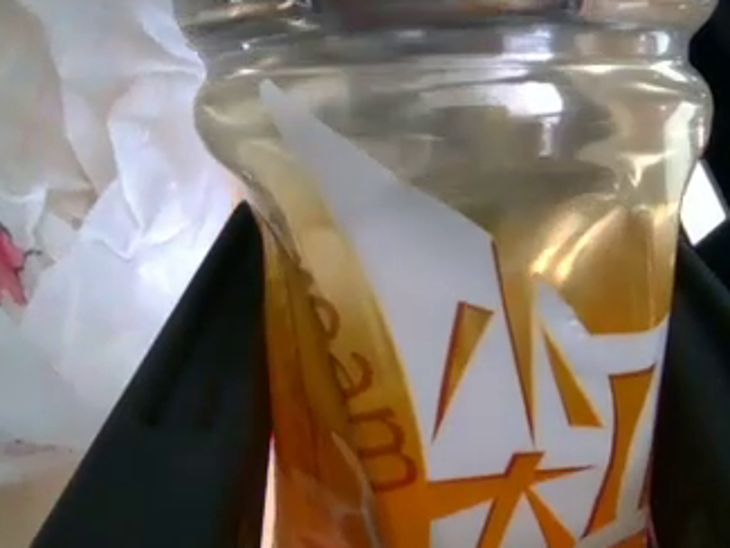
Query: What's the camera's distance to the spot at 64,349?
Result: about 33.3 cm
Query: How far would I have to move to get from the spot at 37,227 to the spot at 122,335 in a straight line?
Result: about 7.3 cm
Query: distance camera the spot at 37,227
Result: about 37.0 cm
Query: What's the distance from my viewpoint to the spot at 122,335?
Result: about 35.3 cm
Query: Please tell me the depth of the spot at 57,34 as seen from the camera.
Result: about 39.8 cm
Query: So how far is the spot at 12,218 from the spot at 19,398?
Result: about 15.1 cm
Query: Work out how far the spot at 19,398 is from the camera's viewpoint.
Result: about 23.6 cm
